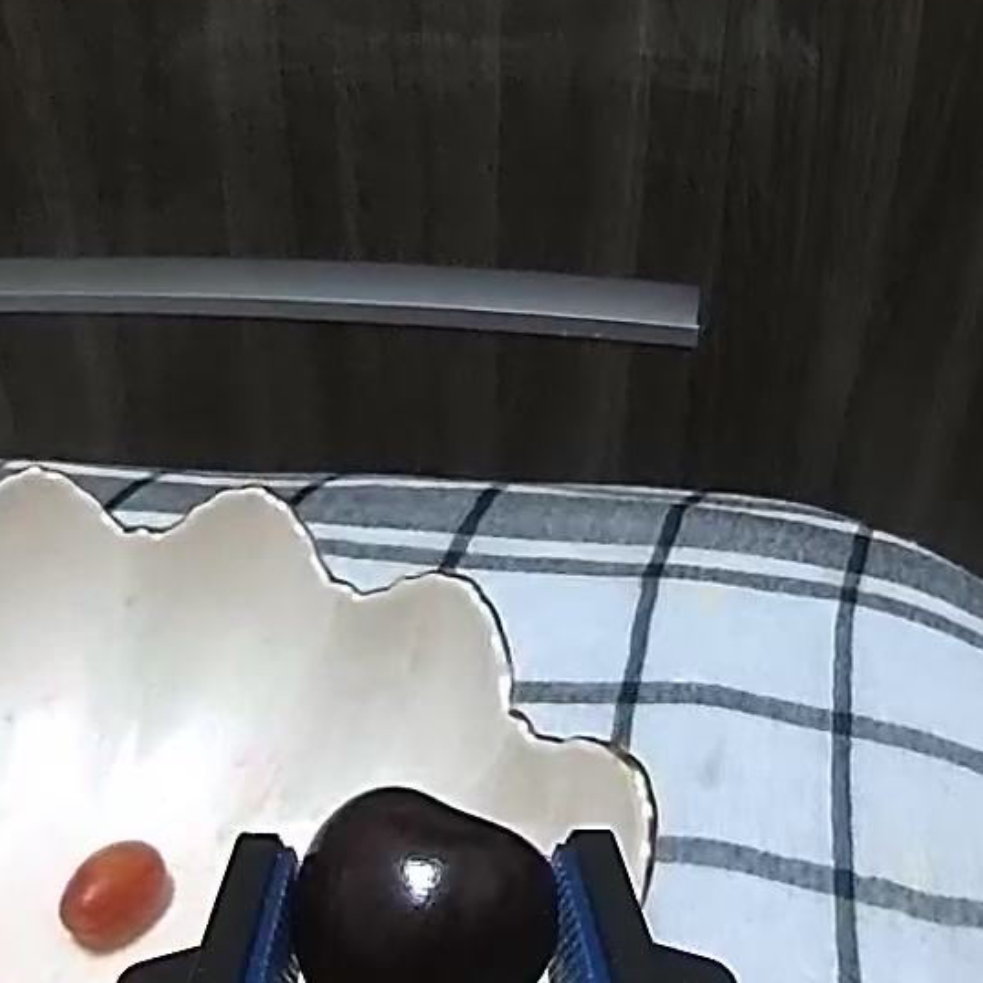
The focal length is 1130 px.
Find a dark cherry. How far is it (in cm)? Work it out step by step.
Location: (421, 905)
Endpoints: (296, 871), (543, 973)
Size in pixels = √((543 − 296)² + (973 − 871)²) = 267 px
Physical size ≈ 2.7 cm
Distance = focal length × physical size / size in pixels = 1130 × 2.7 / 267 = 11.4 cm
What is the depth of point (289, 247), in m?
0.63
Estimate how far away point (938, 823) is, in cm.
27.5
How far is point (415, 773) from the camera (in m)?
0.26
